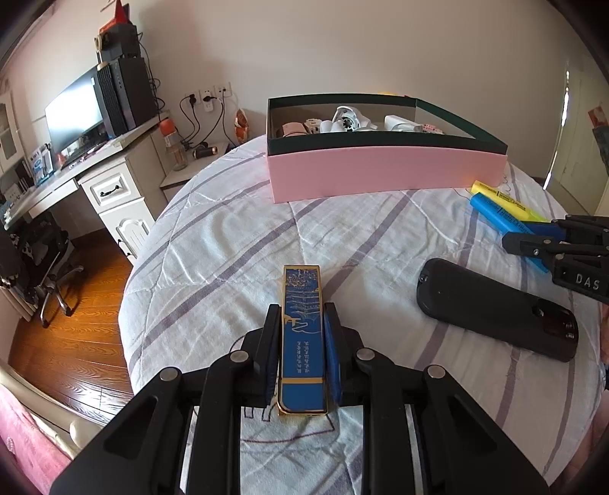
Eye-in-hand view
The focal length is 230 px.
How much is the distance from the point at (265, 200) to the point at (361, 90)? Report lengths in mm.
Answer:
1288 mm
distance camera the point at (310, 218)
Report lengths in mm.
Answer:
184 mm
What depth does the camera see the point at (145, 150) at? Report lengths in mm.
Answer:
791 mm
Of the two, the point at (251, 235) and the point at (353, 82), which one is farther back?
Answer:
The point at (353, 82)
is the point at (381, 297) nearer to camera compared to the point at (361, 90)
Answer:
Yes
